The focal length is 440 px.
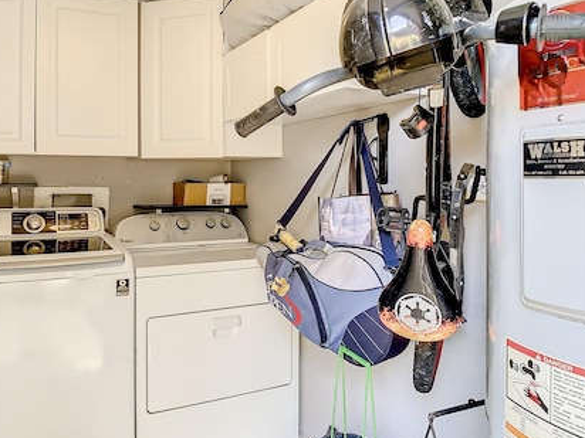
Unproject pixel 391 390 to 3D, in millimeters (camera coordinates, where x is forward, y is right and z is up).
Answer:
(1664, 345, -613)

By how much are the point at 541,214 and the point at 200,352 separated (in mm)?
1521

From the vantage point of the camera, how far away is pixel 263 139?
212 cm

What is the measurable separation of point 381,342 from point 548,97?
0.76 metres

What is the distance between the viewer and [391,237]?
4.47 ft

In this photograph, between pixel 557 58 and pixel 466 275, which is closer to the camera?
pixel 557 58

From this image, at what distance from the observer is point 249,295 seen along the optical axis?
6.66 feet

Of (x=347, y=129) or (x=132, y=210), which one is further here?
(x=132, y=210)

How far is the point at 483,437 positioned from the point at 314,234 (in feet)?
3.15

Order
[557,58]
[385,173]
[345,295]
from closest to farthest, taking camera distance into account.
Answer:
[557,58] → [345,295] → [385,173]

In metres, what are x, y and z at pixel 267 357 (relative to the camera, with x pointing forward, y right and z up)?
(2.09, -0.13, -0.64)

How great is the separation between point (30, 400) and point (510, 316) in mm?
1671

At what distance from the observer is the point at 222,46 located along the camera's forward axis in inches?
80.8

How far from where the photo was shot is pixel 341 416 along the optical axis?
1.94 metres

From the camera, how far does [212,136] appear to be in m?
2.10

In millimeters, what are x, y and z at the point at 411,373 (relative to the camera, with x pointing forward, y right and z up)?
(1597, 398, -529)

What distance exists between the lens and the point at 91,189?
2.33m

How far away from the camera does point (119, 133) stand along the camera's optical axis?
2.08m

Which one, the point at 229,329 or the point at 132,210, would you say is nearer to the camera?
the point at 229,329

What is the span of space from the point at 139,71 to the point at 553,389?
6.75 ft

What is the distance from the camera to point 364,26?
880 mm

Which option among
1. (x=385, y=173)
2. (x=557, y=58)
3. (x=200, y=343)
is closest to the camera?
(x=557, y=58)

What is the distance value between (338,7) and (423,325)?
919mm
